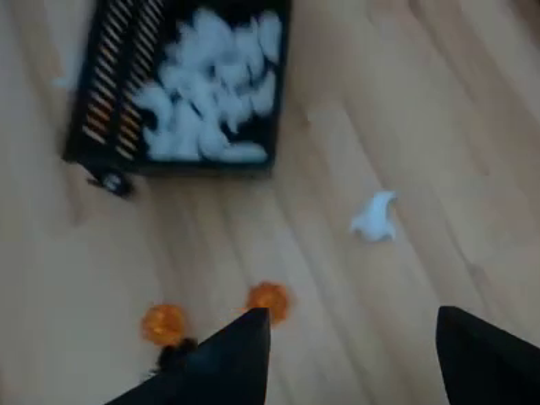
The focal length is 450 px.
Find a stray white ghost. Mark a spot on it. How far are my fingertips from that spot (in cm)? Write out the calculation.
Where the fingertips would meet: pixel (355, 324), depth ≈ 10.9 cm
Stray white ghost: pixel (370, 224), depth ≈ 25.0 cm
Ahead = object depth - fingertip depth = 25.0 - 10.9 = 14.1 cm
Right of the fingertips ≈ 2.2 cm
Down from the fingertips ≈ -3.2 cm
Total distance = √(ahead² + right² + down²) = √(14.1² + 2.2² + (-3.2)²) = 14.6 cm
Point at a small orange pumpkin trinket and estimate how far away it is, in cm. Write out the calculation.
Position in the image: (162, 324)
Edges: (142, 326), (186, 326)
Apparent size = 186 - 142 = 44 px
Physical size ≈ 2.5 cm
Depth = focal length · physical size / apparent size = 450 · 2.5 / 44 = 25.6 cm
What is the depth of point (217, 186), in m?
0.268
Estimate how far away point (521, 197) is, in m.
0.243
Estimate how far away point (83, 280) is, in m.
0.267
